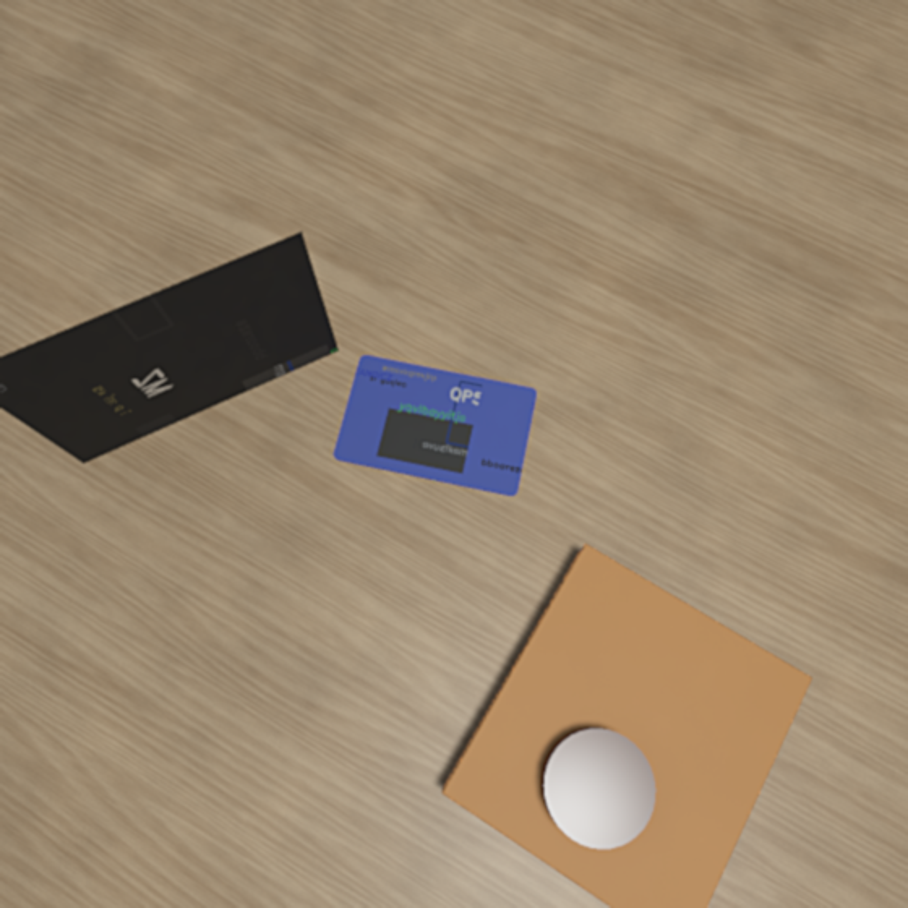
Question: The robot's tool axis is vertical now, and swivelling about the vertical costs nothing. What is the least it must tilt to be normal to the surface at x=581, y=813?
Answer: ~0 degrees.

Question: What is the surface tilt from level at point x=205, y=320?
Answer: ~90 degrees.

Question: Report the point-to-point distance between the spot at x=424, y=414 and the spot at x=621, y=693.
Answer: ~14.9 cm.

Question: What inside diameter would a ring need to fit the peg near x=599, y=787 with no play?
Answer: ~4.1 cm.

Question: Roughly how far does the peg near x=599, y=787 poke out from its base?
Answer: ~1.2 cm.

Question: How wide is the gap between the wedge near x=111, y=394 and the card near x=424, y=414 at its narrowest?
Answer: ~1.1 cm.

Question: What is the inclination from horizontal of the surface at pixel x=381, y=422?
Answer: ~0 degrees.

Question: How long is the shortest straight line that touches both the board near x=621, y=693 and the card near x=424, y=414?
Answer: ~3.8 cm.

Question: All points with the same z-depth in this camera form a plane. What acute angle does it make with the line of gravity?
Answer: ~72 degrees.

